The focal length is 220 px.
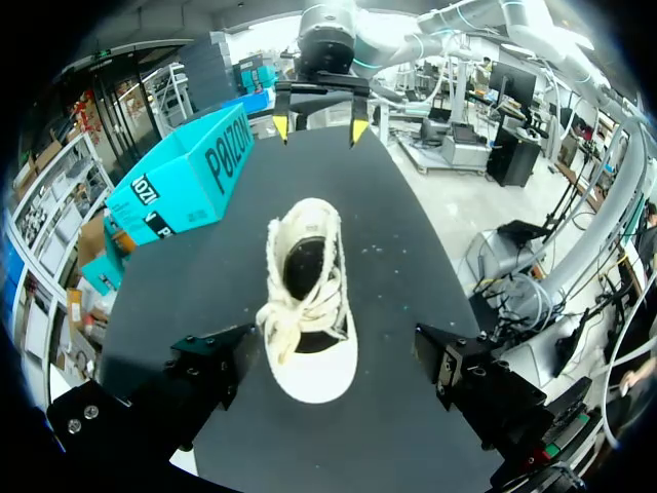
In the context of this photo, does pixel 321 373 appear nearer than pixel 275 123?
Yes

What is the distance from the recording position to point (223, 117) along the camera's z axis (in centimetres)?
53.1

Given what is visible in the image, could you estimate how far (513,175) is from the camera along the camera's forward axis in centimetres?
146.5

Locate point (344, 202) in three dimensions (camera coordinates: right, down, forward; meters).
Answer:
(0.016, -0.090, 0.384)

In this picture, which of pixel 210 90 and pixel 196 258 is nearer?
pixel 196 258

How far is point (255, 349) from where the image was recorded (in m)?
0.097

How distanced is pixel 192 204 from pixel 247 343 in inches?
14.42

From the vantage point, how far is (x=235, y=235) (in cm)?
35.9

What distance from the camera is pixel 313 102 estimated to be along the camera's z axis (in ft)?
3.393

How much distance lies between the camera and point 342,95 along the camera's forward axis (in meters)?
1.062

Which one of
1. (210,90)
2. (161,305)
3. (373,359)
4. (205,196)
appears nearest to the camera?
(373,359)

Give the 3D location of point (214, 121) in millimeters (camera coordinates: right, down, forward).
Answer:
(-397, -430, 533)

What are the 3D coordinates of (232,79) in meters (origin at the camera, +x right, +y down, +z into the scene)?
(-0.808, -1.363, 1.149)

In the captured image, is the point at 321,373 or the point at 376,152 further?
the point at 376,152

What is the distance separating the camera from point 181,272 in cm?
31.9

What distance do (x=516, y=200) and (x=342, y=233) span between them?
204.5 centimetres

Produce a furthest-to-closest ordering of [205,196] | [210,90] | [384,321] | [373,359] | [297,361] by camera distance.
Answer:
[210,90], [205,196], [384,321], [373,359], [297,361]

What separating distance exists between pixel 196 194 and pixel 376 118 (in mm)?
1289

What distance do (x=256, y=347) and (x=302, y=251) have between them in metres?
0.142

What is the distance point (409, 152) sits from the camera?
1796mm

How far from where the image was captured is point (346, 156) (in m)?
0.496

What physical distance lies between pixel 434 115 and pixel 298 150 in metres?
2.066

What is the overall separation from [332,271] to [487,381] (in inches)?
6.29
